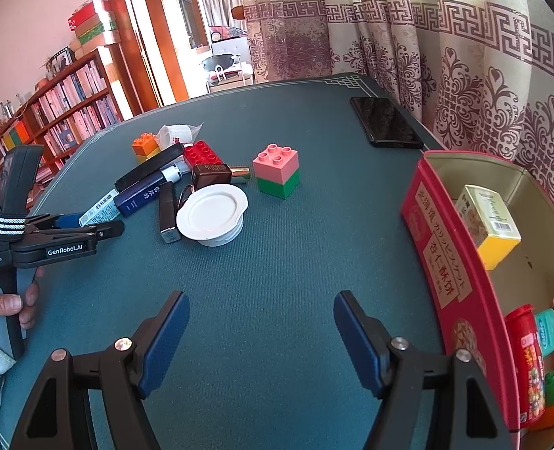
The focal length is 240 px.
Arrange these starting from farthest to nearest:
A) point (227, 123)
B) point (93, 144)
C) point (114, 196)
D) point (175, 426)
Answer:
point (93, 144) → point (227, 123) → point (114, 196) → point (175, 426)

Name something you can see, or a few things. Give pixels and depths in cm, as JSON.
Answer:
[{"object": "carton", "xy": [101, 210], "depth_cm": 24.4}, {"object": "red tin", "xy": [436, 238], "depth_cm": 14.2}]

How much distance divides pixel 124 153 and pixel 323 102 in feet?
1.256

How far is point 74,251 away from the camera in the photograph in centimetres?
15.8

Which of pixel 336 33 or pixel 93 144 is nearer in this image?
pixel 336 33

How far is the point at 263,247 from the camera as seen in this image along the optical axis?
0.204 metres

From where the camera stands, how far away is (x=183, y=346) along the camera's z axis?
0.151 metres

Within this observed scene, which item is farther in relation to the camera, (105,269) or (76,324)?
(105,269)

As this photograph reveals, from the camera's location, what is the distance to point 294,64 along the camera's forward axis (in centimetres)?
50.6

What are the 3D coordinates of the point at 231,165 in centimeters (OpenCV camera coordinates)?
(-5.5, -7.4, 29.4)

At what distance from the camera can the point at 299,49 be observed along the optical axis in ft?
1.572

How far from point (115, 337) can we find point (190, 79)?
287.5cm

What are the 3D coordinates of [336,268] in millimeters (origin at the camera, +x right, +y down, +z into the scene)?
(46, 33, 182)

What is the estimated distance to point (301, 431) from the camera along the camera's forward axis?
4.18 inches

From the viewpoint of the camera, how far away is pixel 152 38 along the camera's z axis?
42.39 inches

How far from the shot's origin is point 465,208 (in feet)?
0.496

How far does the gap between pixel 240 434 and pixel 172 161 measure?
0.930 ft

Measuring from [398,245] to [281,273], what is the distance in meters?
0.101
